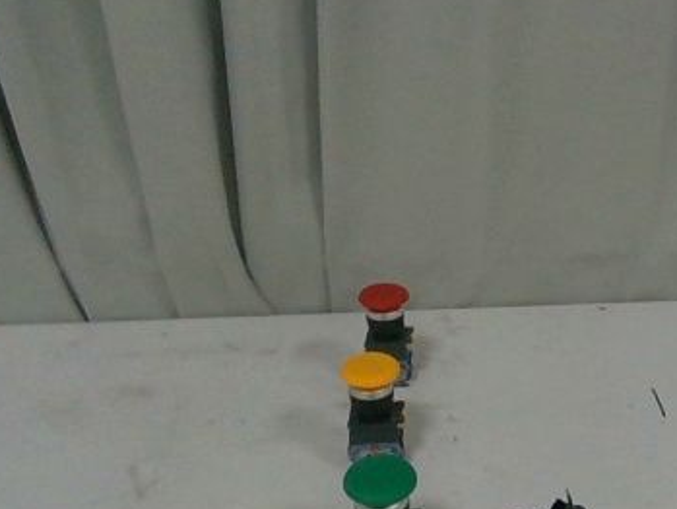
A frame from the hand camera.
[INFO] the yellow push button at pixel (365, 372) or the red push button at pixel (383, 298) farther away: The red push button
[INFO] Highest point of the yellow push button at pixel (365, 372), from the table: 3.2 in
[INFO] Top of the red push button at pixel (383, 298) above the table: 3.0 in
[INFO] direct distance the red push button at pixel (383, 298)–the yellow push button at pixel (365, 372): 4.3 in
